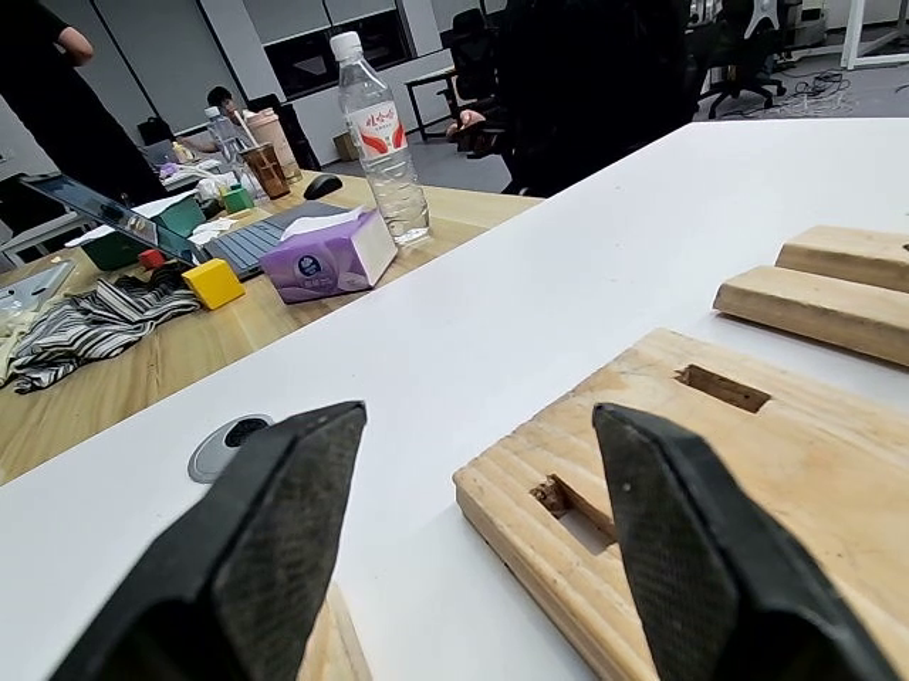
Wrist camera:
Query: Someone wants to drag the purple tissue pack to the board located at (859, 318). Do they drag it right or left in the picture?
Result: Right
Query: To get to the bottle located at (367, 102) in this view, which way must the board located at (859, 318) slide, left or right?
Result: Left
Query: With respect to the picture, does the board located at (859, 318) head down or up to reach the bottle?
Result: Up
Query: Is the bottle narrow enough for the jaws at an opening of 0.02 m? (Y/N)
Result: N
Query: Would the purple tissue pack be narrow enough for fingers opened to 0.1 m? (Y/N)
Result: Y
Query: If the robot picked up the purple tissue pack and set it down at the board located at (859, 318), would the object move farther from the camera or closer to the camera?
Result: Closer
